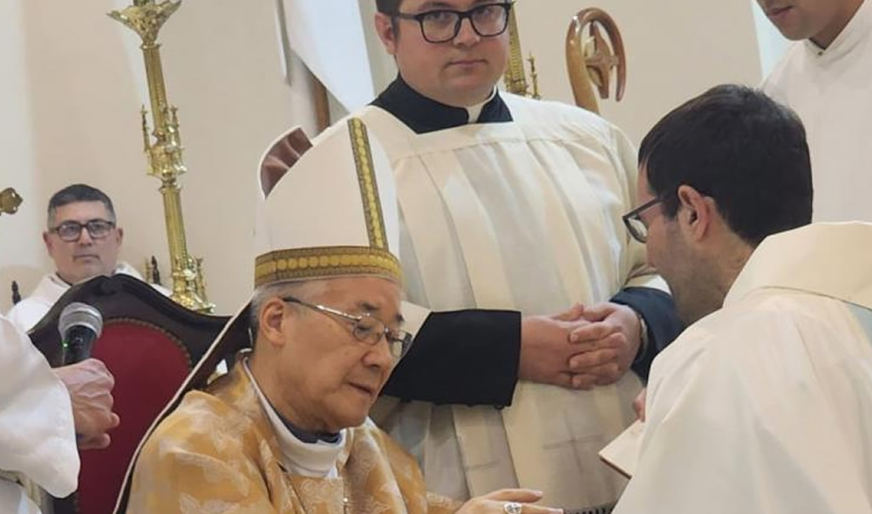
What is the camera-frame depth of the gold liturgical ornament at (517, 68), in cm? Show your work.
Edges: (512, 8), (524, 96)
Real size across the view ≈ 27.7 cm
Size in pixels = √((524 - 512)² + (96 - 8)²) = 89 px
Focal length ≈ 1320 px
Distance from the camera = focal length × real size / size in pixels = 1320 × 27.7 / 89 = 410.8 cm
